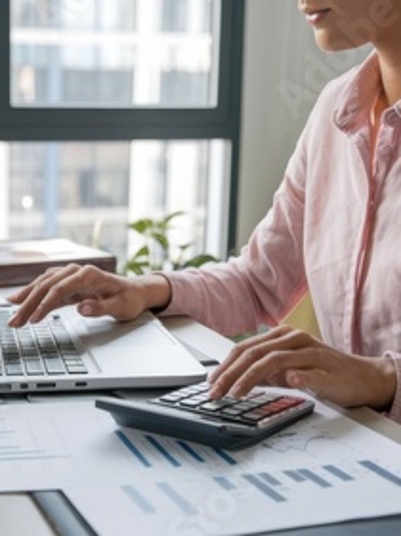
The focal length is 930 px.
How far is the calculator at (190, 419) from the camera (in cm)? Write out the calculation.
Edge pixels: (96, 400), (294, 424)
Actual size ≈ 17.3 cm
Size in pixels = √((294 − 96)² + (424 − 400)²) = 199 px
Depth = focal length × actual size / size in pixels = 930 × 17.3 / 199 = 80.8 cm
